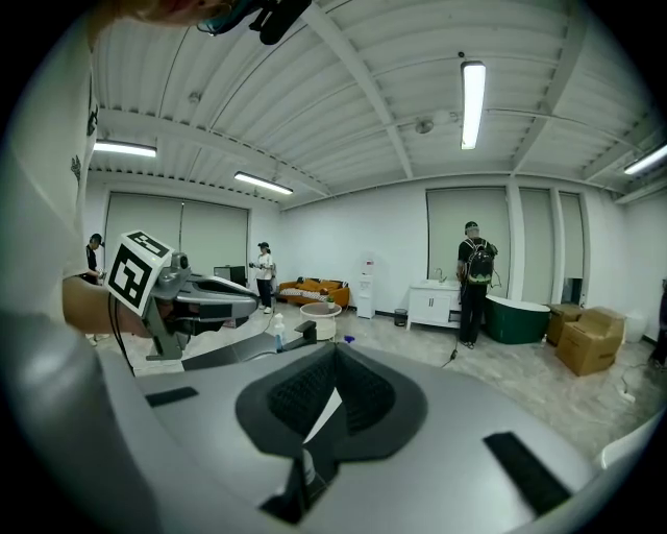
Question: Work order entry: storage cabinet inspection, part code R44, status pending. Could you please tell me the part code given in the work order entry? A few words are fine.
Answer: Part code R44

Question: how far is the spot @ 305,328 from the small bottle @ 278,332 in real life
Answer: Best guess: 0.21 meters.

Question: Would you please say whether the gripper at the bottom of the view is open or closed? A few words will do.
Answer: It appears slightly open.

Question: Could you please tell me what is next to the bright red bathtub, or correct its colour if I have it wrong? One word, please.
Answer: Green

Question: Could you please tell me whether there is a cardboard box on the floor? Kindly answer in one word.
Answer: Yes

